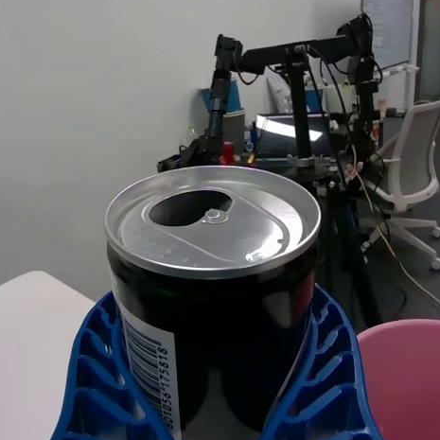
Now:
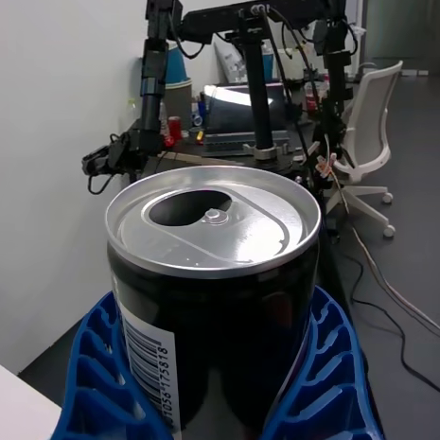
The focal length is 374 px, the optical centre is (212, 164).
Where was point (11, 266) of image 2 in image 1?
[83, 262]
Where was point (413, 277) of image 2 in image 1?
out of view
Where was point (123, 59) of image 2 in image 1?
[186, 90]
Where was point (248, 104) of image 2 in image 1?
[293, 133]
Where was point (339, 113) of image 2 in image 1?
[368, 132]
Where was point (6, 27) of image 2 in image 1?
[96, 62]
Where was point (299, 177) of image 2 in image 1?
[332, 182]
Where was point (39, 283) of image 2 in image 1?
[103, 281]
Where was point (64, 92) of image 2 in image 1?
[136, 116]
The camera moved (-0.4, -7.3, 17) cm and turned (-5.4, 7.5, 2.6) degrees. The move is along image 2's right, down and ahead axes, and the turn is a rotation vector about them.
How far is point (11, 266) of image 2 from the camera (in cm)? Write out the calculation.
In image 1: (83, 262)
Lens distortion: small
Without the rotation = (83, 262) rotated by (5.4, -7.5, -2.6) degrees = (33, 236)
Shift in y = 236 − 266 = -30 px
Pixels from centre = 236 − 164 = 72 px
Depth = (focal length × move down − pixels from centre × move ahead) / shift = (374 × (-7.3) − 72 × 17) / (-30) = (-2730.2 − 1224) / (-30) = -3954.2 / (-30) = 131.8 cm
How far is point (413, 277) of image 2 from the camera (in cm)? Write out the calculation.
In image 1: out of view, so can't triangulate
Depth by eye ≈ 178.5 cm
